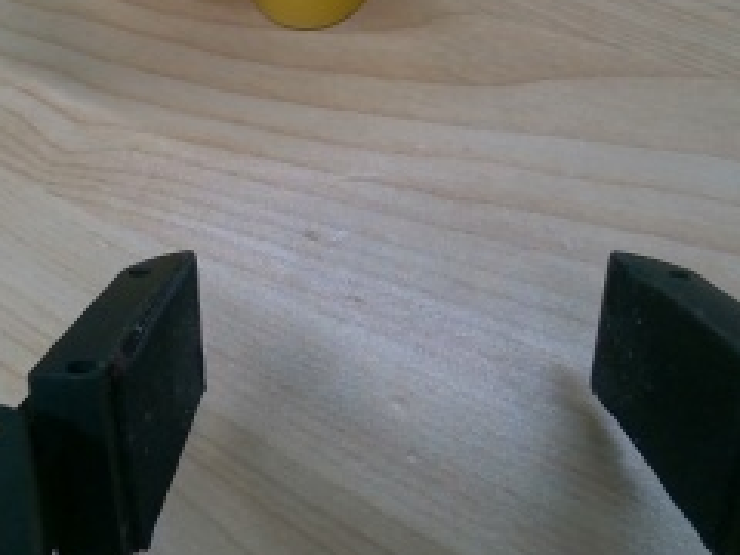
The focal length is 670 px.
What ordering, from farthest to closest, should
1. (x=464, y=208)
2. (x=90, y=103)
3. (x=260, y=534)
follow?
(x=90, y=103)
(x=464, y=208)
(x=260, y=534)

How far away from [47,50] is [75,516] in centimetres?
13.3

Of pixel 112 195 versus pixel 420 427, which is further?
pixel 112 195

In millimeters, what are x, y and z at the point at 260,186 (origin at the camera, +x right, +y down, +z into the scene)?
(-23, -19, 138)

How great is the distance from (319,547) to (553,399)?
4.5 cm

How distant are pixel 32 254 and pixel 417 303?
78mm

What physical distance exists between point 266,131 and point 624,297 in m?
0.086

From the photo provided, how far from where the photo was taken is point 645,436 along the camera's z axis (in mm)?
89

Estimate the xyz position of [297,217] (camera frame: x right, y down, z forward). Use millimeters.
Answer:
(-14, -12, 133)

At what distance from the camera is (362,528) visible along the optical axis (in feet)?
0.341

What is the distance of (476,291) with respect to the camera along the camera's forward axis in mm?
123

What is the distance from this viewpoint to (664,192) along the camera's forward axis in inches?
5.19

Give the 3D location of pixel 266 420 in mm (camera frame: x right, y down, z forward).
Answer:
(-18, 24, 113)

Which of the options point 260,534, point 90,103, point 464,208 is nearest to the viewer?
point 260,534

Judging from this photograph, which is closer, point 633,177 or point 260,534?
point 260,534

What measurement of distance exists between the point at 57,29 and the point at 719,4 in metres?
0.161

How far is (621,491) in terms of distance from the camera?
10.5 cm

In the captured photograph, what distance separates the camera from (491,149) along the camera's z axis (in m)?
0.139

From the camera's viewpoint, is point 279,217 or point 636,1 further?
point 636,1

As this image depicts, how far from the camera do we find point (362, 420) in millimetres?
112

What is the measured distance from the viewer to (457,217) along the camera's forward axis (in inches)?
5.18

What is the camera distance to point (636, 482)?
0.346 ft

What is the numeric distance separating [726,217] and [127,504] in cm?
11.5
